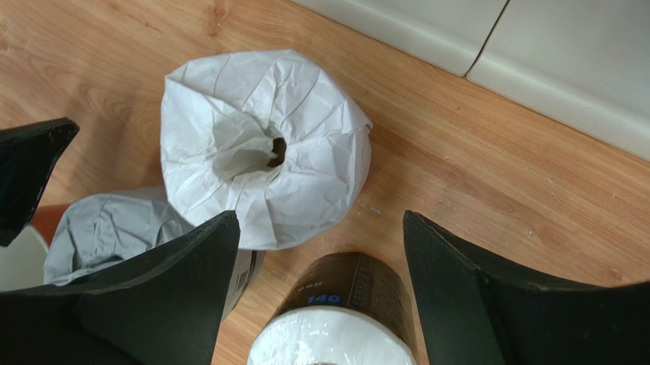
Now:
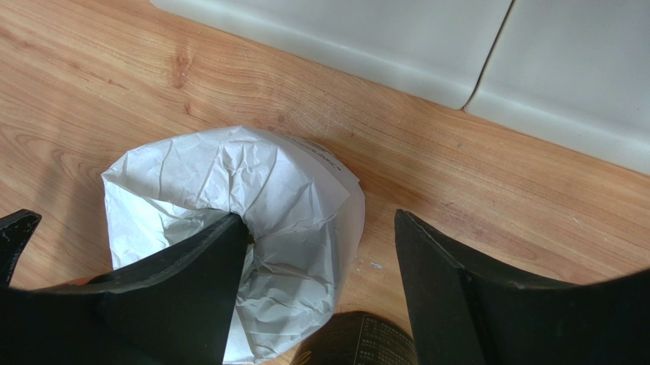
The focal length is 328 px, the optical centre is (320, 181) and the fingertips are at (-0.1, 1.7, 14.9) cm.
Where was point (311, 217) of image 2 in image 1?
[341, 128]
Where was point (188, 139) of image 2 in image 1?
[244, 55]
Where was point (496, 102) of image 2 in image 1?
[495, 69]
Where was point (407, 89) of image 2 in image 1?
[420, 54]
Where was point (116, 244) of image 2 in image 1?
[166, 141]
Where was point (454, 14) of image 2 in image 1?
out of view
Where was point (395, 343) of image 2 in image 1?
[387, 276]
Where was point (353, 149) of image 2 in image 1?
[367, 104]
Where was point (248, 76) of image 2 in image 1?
[279, 32]
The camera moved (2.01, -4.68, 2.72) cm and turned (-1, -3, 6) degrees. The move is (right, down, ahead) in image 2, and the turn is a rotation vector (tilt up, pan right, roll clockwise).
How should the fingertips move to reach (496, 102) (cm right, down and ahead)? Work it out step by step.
In image 1: (495, 69)
Lens distortion: small
With the camera's turn undone = (495, 69) rotated by (1, 3, -6) degrees = (505, 40)
Disparity in y = 40 - 102 = -62 px
Pixels from centre = 40 - 181 = -141 px
Depth = (focal length · move down - pixels from centre · move ahead) / disparity = (328 · (-4.68) - (-141) · 2.72) / (-62) = (-1535.04 - (-383.52)) / (-62) = -1151.52 / (-62) = 18.6 cm
Right of the camera = (x - centre x) · depth / focal length = (496 - 320) · 18.6 / 328 = 10.0 cm
Down from the camera = (y - centre y) · depth / focal length = (102 - 181) · 18.6 / 328 = -4.5 cm
From the fingertips = (right, down, depth) - fingertips = (10.0, -4.5, 18.6) - (-0.1, 1.7, 14.9) = (10.1, -6.2, 3.7) cm
Is that point where the fingertips would close? no
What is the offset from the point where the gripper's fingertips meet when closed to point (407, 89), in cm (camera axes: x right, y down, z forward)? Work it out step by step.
In image 1: (420, 54)
Lens distortion: small
With the camera's turn undone = (420, 54) rotated by (1, 3, -6) degrees = (425, 34)
Disparity in y = 34 - 89 = -55 px
Pixels from centre = 34 - 181 = -147 px
Depth = (focal length · move down - pixels from centre · move ahead) / disparity = (328 · (-4.68) - (-147) · 2.72) / (-55) = (-1535.04 - (-399.84)) / (-55) = -1135.2 / (-55) = 20.6 cm
Right of the camera = (x - centre x) · depth / focal length = (407 - 320) · 20.6 / 328 = 5.5 cm
Down from the camera = (y - centre y) · depth / focal length = (89 - 181) · 20.6 / 328 = -5.8 cm
From the fingertips = (right, down, depth) - fingertips = (5.5, -5.8, 20.6) - (-0.1, 1.7, 14.9) = (5.6, -7.5, 5.7) cm
Is that point where the fingertips would close? no
